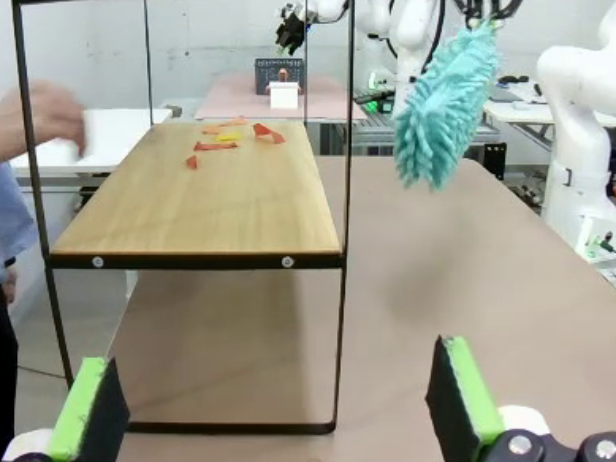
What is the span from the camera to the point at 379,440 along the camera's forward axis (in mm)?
439

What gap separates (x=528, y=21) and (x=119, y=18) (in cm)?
270.8

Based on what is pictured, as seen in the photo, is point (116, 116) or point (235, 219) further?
point (116, 116)

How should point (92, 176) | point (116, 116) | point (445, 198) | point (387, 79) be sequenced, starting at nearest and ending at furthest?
point (445, 198), point (92, 176), point (116, 116), point (387, 79)

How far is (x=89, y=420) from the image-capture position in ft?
0.366

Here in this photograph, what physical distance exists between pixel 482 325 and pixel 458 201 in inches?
14.87

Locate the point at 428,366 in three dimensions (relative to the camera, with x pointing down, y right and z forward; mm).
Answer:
(129, 116, 531)

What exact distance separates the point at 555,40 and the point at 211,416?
3.926 metres

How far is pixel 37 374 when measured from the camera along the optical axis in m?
1.859

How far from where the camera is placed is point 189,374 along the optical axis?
504mm

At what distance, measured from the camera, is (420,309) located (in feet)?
2.070

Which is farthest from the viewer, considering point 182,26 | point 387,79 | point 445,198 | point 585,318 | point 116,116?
point 182,26

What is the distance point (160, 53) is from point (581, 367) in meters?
3.370

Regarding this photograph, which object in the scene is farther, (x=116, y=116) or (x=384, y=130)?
(x=384, y=130)

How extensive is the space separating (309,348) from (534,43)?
12.134 feet

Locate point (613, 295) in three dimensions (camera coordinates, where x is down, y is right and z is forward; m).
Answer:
(0.085, 0.388, 0.656)

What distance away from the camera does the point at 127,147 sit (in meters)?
1.247

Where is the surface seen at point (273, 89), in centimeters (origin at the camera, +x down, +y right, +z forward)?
(-52.7, -12.4, 209.3)

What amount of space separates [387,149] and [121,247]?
184.3cm

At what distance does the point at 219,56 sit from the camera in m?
3.476

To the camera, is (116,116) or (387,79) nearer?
(116,116)

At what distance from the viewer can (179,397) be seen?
47.3 centimetres

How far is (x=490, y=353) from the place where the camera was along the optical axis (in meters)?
0.553
